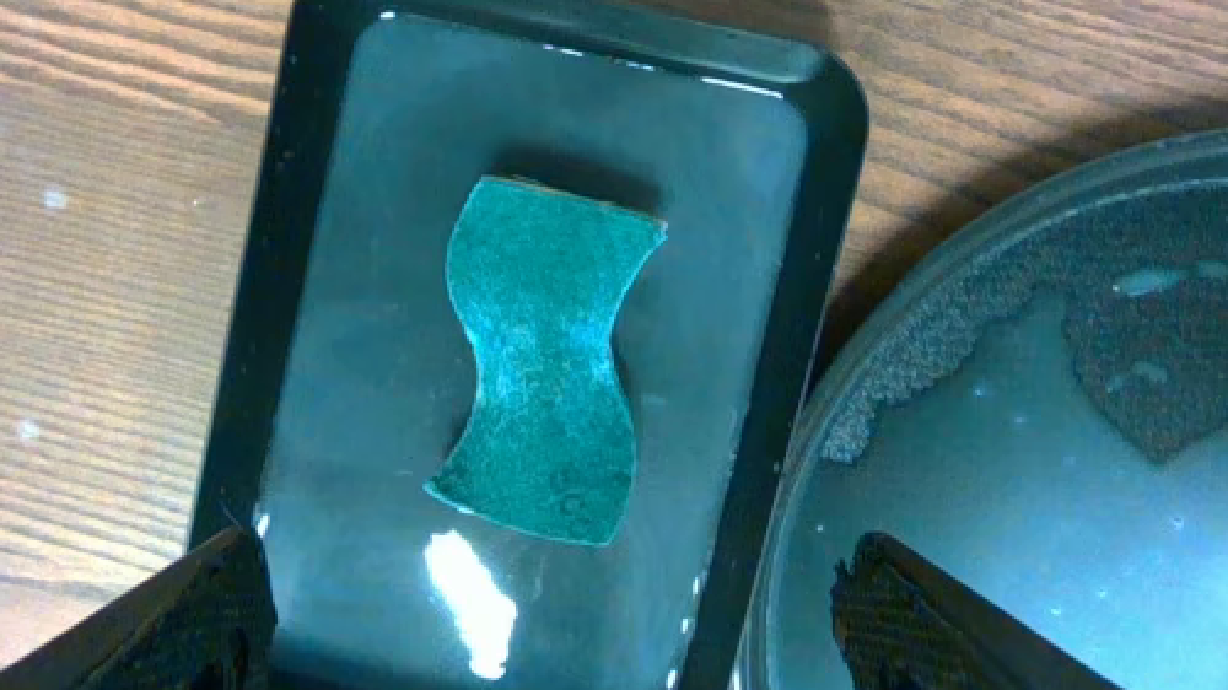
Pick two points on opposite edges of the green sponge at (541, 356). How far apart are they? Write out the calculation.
True size ≈ 11.9 cm
Opposite edges: (518, 532), (564, 192)
Size in pixels = sqrt((564 - 518)^2 + (532 - 192)^2) = 343 px
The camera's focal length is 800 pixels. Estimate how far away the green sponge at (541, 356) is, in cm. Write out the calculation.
Depth = focal length * true size / size in pixels = 800 * 11.9 / 343 = 27.8 cm
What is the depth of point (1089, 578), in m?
0.288
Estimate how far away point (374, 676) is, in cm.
30.4
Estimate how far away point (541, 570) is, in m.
0.299
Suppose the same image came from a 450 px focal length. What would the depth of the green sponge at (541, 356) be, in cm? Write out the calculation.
Depth = focal length * true size / size in pixels = 450 * 11.9 / 343 = 15.6 cm
